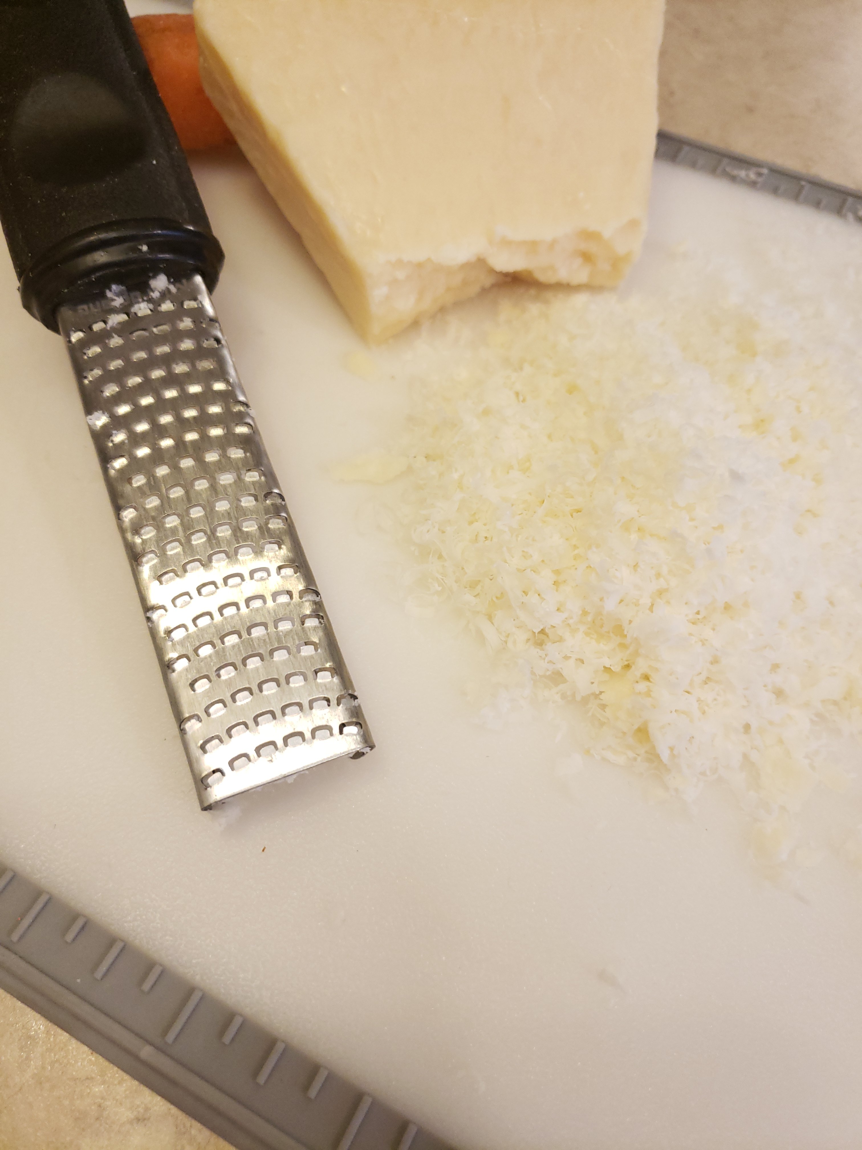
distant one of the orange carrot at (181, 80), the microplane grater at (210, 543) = the orange carrot
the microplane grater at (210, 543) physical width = 2.7 centimetres
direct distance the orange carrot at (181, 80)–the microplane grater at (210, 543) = 11.6 centimetres
